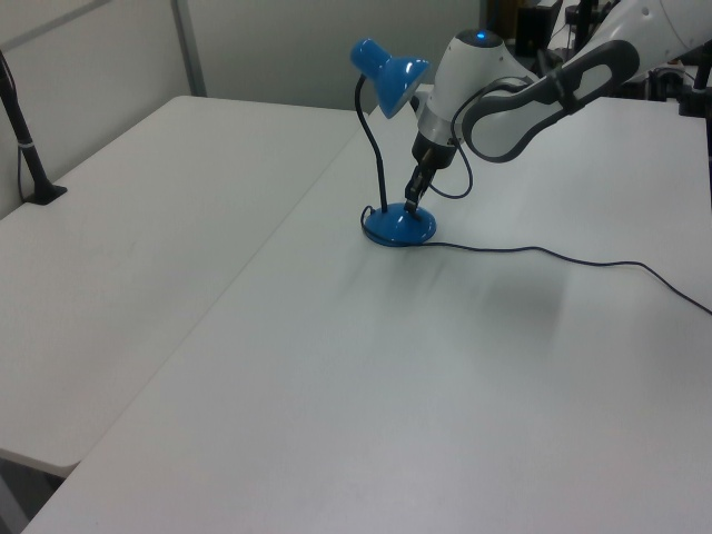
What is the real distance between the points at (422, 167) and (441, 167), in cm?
3.2
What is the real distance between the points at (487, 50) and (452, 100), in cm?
9.4
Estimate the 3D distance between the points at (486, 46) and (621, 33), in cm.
19.8
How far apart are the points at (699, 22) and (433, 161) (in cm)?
44.3
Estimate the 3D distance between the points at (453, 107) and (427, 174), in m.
0.139
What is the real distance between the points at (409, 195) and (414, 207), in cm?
6.8
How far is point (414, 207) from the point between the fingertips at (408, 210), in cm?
2.0
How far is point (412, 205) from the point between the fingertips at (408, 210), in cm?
2.8
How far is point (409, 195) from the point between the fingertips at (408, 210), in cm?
8.5
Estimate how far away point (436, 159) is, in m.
1.148
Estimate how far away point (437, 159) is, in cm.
114.8
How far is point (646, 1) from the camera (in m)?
0.872
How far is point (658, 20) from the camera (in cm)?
86.6
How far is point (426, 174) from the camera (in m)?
1.170
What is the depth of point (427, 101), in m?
1.104
